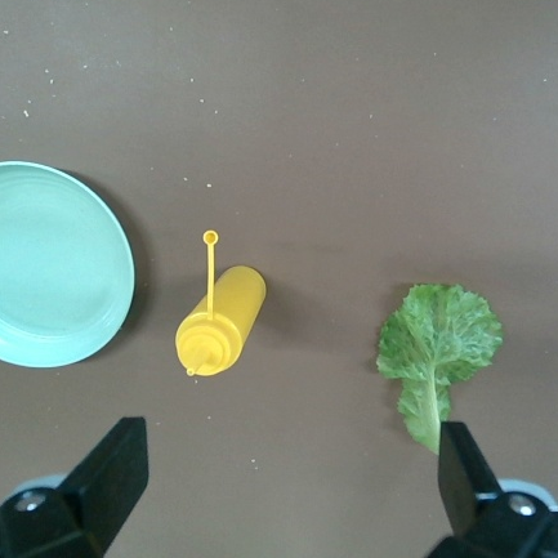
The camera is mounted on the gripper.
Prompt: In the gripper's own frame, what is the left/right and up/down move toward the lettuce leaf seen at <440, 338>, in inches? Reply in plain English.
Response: The sideways and vertical offset from the gripper's axis to the lettuce leaf seen at <440, 338> is 4.7 inches right and 2.4 inches down.

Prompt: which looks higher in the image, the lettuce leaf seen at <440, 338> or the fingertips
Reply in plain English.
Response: In the image, the lettuce leaf seen at <440, 338> appears higher than the fingertips.

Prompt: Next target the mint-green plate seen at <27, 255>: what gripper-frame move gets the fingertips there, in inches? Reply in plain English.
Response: Go 11.1 inches left, 0.7 inches up and 12.8 inches forward.

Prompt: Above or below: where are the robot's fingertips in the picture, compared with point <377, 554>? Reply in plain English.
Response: In the picture, the robot's fingertips are above point <377, 554>.

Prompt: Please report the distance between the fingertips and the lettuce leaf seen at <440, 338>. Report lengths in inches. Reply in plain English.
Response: The fingertips are 13.3 inches from the lettuce leaf seen at <440, 338>.

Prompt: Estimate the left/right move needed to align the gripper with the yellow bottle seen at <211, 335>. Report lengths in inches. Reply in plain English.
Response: Best guess: 2.7 inches left.

